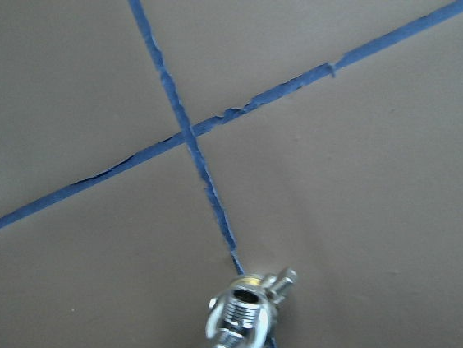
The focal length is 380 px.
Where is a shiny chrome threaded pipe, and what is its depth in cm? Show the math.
Pixel: (242, 313)
Opposite edges: (209, 311), (266, 338)
Span in the image = sqrt((266 - 209)^2 + (338 - 311)^2) = 63 px
True span ≈ 3.6 cm
Distance = focal length * true span / span in the image = 380 * 3.6 / 63 = 21.7 cm
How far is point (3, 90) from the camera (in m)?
0.358
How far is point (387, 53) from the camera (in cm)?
29.3
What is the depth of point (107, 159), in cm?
33.5
